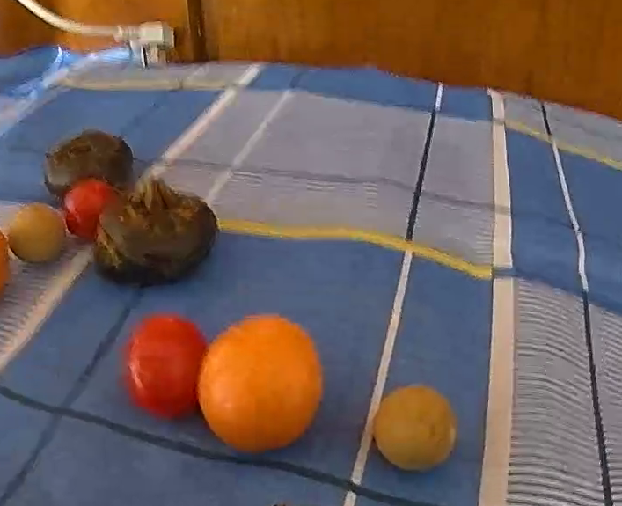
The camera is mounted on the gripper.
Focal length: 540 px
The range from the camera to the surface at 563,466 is 0.142 m.
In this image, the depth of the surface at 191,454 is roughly 0.145 m.
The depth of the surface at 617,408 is 0.161 m.
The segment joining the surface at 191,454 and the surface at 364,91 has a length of 0.281 m.
